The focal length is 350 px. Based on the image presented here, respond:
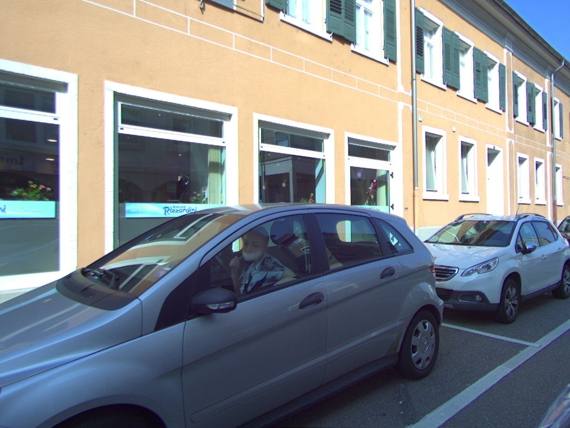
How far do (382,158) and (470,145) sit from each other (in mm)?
4540

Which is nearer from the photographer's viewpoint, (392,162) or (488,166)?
(392,162)

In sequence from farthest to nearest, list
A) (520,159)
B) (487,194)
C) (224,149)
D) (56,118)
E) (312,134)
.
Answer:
(520,159) → (487,194) → (312,134) → (224,149) → (56,118)

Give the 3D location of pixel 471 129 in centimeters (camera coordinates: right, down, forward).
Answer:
(608, -265, 1134)

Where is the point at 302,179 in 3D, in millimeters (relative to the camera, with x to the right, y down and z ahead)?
(612, -1141, 12345)

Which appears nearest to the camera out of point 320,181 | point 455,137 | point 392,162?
point 320,181

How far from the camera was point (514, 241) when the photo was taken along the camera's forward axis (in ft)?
16.9

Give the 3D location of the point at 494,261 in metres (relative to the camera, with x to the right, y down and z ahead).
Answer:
(2.92, 0.63, 4.87)

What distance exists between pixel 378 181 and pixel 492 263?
455cm

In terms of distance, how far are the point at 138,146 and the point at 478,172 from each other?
423 inches

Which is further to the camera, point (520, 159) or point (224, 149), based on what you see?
point (520, 159)

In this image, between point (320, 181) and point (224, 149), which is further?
point (320, 181)

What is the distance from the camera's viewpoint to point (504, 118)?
13072 millimetres

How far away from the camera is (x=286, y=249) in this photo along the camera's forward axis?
4.20 m

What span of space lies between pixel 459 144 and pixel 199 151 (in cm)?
818

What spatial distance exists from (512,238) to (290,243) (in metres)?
3.64

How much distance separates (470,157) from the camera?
11.7 meters

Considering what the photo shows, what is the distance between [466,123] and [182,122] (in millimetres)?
8846

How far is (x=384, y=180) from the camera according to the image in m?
9.20

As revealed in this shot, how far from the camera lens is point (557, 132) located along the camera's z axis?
16.9 metres

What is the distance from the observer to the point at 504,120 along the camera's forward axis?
12945mm

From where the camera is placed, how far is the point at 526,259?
525 cm

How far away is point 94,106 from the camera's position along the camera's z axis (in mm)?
4804
